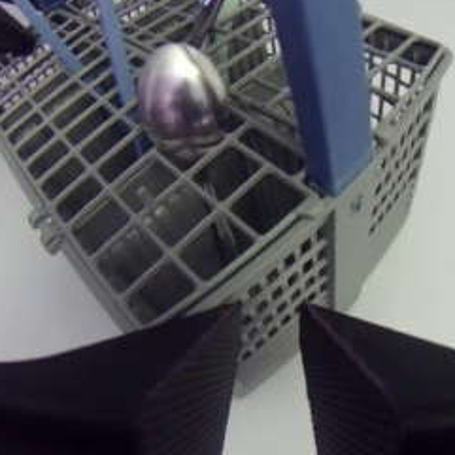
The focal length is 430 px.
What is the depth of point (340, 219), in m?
0.129
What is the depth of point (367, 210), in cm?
14.7
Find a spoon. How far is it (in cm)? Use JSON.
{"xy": [185, 85], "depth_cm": 12.3}
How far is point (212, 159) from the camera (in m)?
0.131
